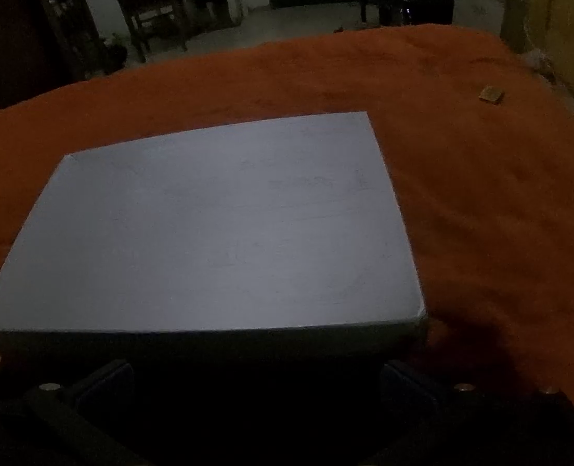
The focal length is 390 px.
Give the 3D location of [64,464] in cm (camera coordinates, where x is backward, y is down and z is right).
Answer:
(-5.0, 3.9, -3.9)

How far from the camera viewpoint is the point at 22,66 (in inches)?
47.51

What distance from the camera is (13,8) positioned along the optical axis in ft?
3.452

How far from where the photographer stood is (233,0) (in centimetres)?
264.3

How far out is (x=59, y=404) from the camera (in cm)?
7.0

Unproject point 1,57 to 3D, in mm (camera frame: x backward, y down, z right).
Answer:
(-1129, -751, -1117)

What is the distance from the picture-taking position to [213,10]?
8.713ft

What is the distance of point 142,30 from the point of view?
2478 mm

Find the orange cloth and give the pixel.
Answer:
(494, 191)

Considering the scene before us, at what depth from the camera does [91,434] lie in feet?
0.202

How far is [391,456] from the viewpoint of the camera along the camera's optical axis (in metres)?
0.059
